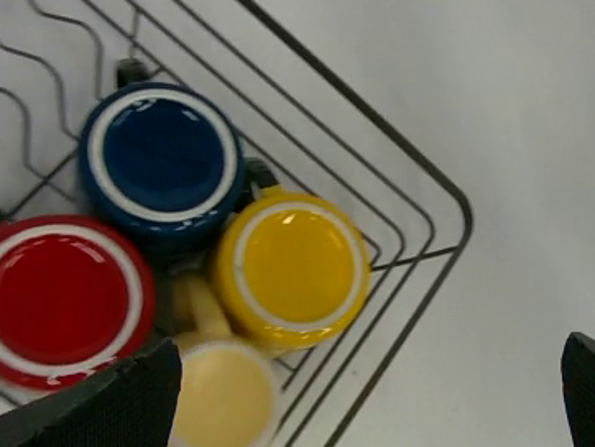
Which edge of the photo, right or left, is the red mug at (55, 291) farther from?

right

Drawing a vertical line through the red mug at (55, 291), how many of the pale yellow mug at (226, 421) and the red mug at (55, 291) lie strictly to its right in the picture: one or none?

one

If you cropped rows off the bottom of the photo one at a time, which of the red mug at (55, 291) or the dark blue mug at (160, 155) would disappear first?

the red mug

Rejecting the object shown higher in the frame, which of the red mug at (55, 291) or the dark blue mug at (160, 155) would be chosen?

the red mug

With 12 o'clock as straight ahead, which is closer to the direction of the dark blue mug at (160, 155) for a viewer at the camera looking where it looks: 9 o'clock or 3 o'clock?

9 o'clock

